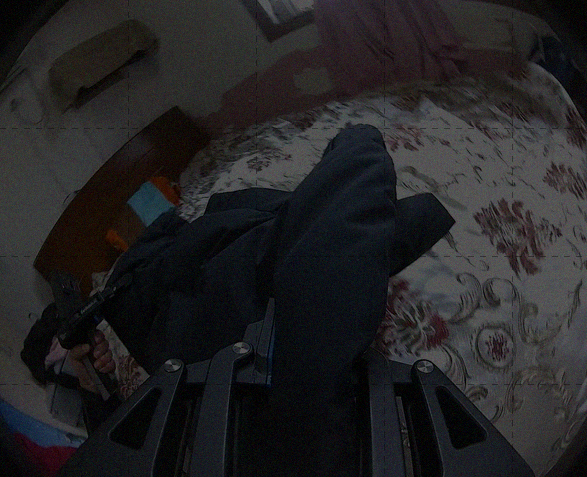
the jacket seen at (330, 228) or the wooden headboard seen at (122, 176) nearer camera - The jacket.
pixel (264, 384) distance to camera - 64 millimetres.
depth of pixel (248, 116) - 1300 millimetres.
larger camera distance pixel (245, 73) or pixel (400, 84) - Pixel (245, 73).
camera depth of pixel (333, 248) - 100 millimetres.
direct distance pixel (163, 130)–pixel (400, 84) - 1479 millimetres.
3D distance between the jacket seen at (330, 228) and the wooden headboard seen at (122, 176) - 1474 millimetres.
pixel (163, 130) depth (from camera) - 1223 millimetres.
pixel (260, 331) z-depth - 90 millimetres.
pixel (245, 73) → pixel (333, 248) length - 1438 millimetres.
